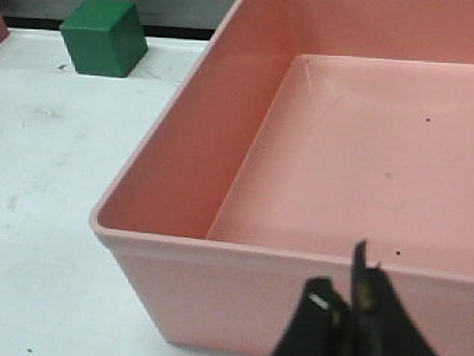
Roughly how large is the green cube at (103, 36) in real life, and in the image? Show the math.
Physical span ≈ 6.6 cm
Endpoints: (103, 0), (103, 74)
Span in the image = 74 - 0 = 74 px
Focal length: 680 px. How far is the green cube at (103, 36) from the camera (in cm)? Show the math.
Depth = focal length · physical span / span in the image = 680 · 6.6 / 74 = 60.6 cm
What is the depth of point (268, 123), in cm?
54.1
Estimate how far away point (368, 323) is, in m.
0.10
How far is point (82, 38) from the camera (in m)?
0.59
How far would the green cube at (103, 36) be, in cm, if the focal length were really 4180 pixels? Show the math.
Depth = focal length · physical span / span in the image = 4180 · 6.6 / 74 = 372.8 cm
